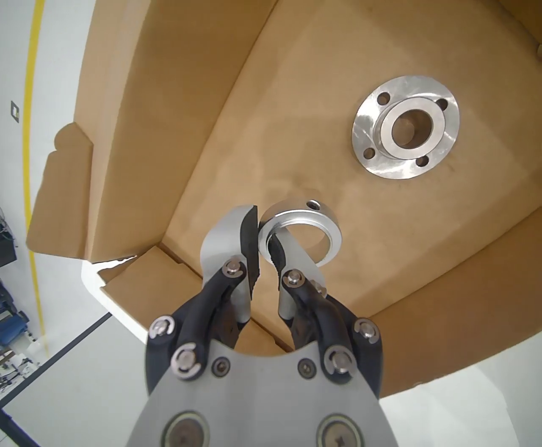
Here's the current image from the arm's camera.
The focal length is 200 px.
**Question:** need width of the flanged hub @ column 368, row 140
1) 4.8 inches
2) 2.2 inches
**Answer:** 2

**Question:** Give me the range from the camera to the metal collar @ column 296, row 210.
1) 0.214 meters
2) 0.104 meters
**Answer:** 2

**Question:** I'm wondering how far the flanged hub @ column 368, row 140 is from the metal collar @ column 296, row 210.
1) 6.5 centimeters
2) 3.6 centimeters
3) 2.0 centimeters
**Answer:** 1

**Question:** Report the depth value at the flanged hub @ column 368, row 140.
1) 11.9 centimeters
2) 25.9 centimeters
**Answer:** 1

